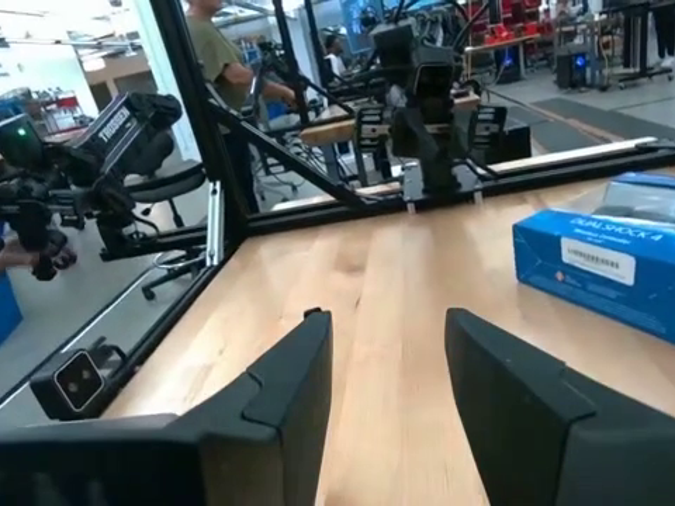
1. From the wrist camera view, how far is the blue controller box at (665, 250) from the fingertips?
About 32.6 centimetres.
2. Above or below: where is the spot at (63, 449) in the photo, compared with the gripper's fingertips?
Below.
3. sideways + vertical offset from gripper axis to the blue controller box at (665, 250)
22.6 centimetres right; 6.2 centimetres down.
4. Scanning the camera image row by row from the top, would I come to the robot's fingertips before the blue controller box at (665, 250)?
No.
